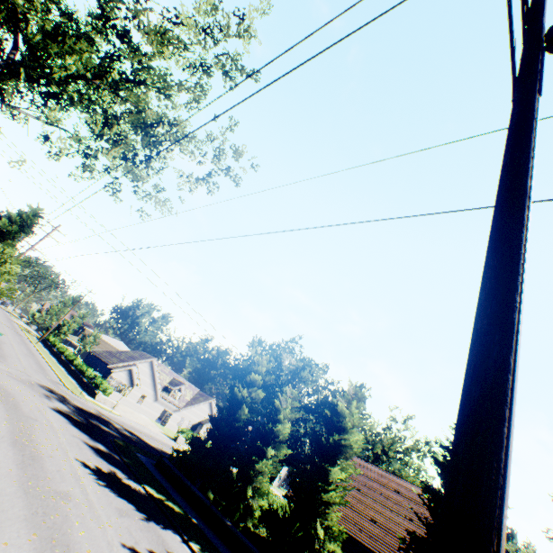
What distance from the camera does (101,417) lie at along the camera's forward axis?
86.8ft

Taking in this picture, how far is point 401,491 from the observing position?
19392 millimetres

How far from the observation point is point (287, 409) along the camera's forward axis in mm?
19927

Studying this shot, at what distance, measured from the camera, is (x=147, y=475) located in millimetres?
18301

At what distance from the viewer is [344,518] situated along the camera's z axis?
55.7 feet

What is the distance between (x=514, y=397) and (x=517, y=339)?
0.95 feet

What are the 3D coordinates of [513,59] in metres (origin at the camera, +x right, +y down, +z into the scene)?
(2.49, -2.27, 2.96)

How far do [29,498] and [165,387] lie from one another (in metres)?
43.9

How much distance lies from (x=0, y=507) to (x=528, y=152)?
13634 millimetres

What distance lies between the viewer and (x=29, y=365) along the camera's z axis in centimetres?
2937

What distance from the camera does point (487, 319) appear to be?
5.03ft

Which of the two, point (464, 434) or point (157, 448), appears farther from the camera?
point (157, 448)

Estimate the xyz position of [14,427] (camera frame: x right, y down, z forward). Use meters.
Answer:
(-12.21, 7.04, 13.71)

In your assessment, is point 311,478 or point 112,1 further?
point 311,478

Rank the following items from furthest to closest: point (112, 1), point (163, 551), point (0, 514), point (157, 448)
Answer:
point (157, 448) → point (163, 551) → point (112, 1) → point (0, 514)

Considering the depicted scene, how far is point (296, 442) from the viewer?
79.9ft

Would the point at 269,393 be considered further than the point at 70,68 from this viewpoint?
Yes

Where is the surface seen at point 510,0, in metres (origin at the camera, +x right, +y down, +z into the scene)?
(2.27, -2.68, 2.74)

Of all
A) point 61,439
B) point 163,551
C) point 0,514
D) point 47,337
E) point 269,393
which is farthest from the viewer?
point 47,337

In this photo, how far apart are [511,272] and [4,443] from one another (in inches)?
676

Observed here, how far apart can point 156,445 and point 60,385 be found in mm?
11109

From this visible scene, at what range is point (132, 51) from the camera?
35.3 feet

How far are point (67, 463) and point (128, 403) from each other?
35.4 meters
